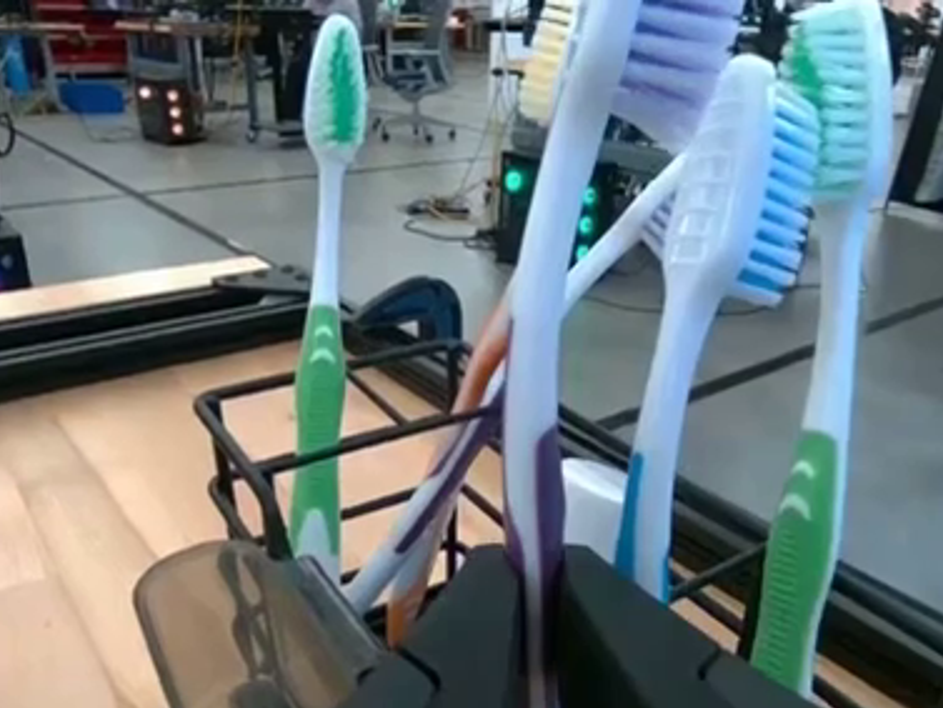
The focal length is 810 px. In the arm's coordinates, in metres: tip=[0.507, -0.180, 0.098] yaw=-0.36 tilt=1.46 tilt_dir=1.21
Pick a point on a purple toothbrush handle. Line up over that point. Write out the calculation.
Purple toothbrush handle: pixel (544, 501)
Where the gripper would land: (542, 581)
Gap right in the image ~ -0.002 m
Gap up in the image ~ -0.004 m
Image right, in the arm's axes = (cos(yaw), sin(yaw)) = (cos(-0.36), sin(-0.36)) = (0.936, -0.352)
Image up, in the arm's axes = (-sin(yaw), cos(yaw)) = (0.352, 0.936)
Move = gap right * image right + gap up * image up = -0.002 * (0.936, -0.352) + (-0.004) * (0.352, 0.936) = (-0.003, -0.003) m
Target = tip + move = (0.507, -0.180) + (-0.003, -0.003) = (0.504, -0.183) m
Length of the move = sqrt((-0.003)**2 + (-0.003)**2) = 0.004 m
Already lined up (within 0.02 m)? 0.004 < 0.02, so yes
